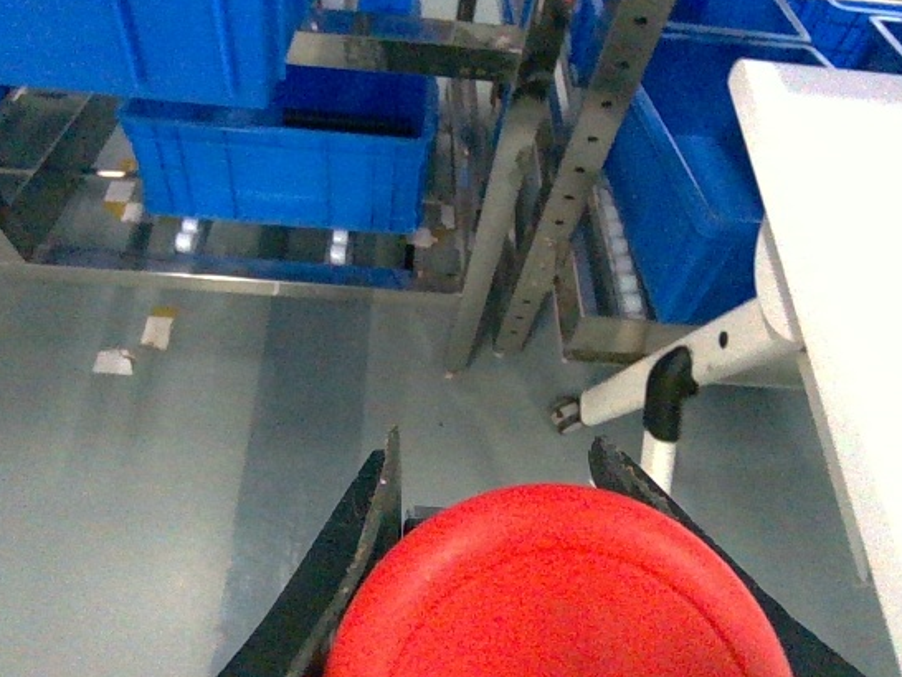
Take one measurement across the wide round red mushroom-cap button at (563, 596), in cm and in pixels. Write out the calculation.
Physical size ≈ 3.8 cm
Edge pixels: (354, 596), (754, 596)
Size in the image = 754 − 354 = 400 px
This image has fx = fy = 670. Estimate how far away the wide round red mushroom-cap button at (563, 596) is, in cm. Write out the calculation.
Distance = focal length × physical size ÷ size in the image = 670 × 3.8 ÷ 400 = 6.4 cm
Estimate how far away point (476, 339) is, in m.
1.250
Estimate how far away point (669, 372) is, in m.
0.735
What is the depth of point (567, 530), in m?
0.065
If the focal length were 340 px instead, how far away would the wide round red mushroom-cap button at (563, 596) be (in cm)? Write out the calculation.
Distance = focal length × physical size ÷ size in the image = 340 × 3.8 ÷ 400 = 3.2 cm
